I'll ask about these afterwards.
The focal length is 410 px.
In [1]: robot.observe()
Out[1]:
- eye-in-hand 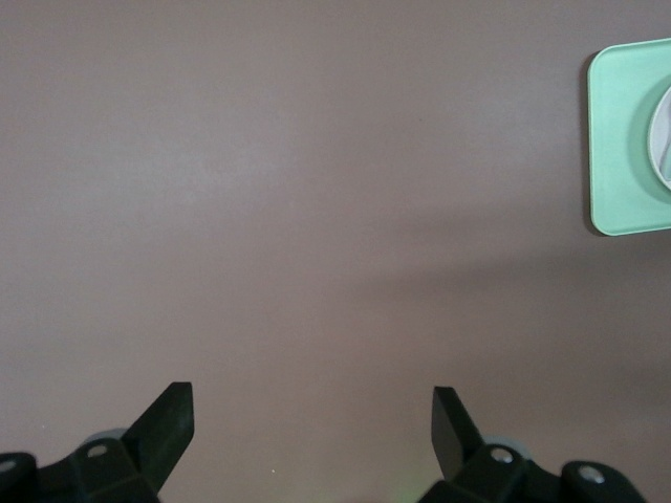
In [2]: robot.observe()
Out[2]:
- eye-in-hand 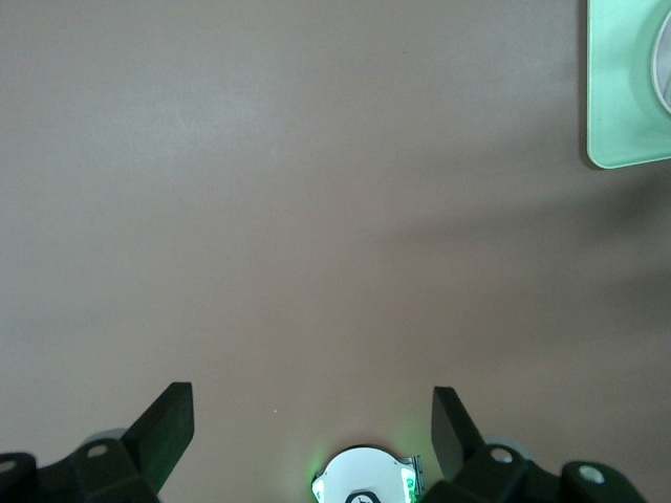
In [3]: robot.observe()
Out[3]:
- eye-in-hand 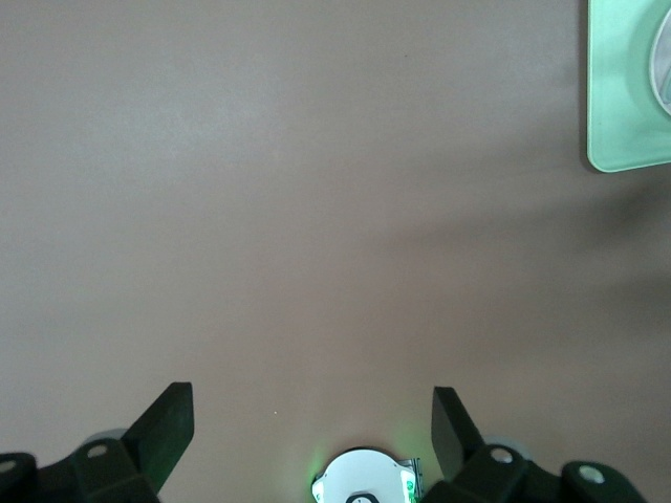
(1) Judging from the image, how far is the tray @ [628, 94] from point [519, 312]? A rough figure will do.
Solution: 35 centimetres
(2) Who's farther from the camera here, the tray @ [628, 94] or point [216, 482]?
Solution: point [216, 482]
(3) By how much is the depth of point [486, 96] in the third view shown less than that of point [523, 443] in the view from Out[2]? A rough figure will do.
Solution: 16 centimetres
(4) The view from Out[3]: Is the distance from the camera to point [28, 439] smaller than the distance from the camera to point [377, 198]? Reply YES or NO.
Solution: NO
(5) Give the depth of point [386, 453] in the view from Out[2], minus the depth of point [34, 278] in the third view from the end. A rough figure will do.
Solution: 12 centimetres
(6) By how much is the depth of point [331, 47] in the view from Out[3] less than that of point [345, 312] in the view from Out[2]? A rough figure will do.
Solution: 11 centimetres
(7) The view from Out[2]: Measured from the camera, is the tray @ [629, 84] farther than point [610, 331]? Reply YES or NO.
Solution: NO
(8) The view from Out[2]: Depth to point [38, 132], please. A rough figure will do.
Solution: 57 centimetres
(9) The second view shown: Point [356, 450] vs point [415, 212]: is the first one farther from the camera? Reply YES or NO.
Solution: YES
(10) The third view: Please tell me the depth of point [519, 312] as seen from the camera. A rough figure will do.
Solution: 65 centimetres
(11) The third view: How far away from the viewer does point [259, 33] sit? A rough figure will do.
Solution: 54 centimetres
